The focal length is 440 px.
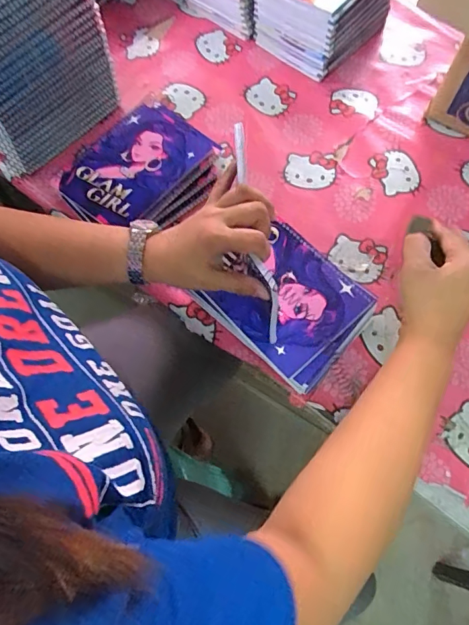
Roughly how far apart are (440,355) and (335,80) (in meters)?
0.573

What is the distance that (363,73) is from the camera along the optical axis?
0.764m

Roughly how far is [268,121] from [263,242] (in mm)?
429

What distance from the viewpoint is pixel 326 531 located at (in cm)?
32.5

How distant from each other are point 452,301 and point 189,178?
409 mm

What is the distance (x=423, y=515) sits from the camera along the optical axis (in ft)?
3.777

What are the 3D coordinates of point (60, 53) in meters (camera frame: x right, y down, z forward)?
(-0.239, -0.355, 0.610)

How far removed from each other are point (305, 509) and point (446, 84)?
64.3 cm

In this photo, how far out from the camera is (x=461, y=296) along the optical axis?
1.295 feet

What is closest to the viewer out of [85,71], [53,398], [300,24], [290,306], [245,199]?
[53,398]

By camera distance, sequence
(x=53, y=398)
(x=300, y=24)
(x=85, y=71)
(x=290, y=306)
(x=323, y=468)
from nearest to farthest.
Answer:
(x=53, y=398) < (x=323, y=468) < (x=290, y=306) < (x=85, y=71) < (x=300, y=24)

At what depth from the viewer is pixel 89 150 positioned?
0.666 meters

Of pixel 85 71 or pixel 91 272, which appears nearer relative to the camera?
pixel 91 272

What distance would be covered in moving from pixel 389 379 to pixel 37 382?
0.958 ft

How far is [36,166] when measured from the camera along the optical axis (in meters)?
0.681

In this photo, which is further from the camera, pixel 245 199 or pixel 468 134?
pixel 468 134

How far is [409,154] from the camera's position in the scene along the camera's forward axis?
0.701 meters

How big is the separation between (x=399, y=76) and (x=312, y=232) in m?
0.356

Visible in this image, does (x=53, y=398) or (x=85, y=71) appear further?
(x=85, y=71)

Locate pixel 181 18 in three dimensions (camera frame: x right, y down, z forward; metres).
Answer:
(-0.100, -0.554, 0.839)

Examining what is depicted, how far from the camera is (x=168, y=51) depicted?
31.45 inches

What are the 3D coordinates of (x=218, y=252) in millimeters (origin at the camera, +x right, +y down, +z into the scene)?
(-15, -55, 406)

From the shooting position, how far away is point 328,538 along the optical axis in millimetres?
321
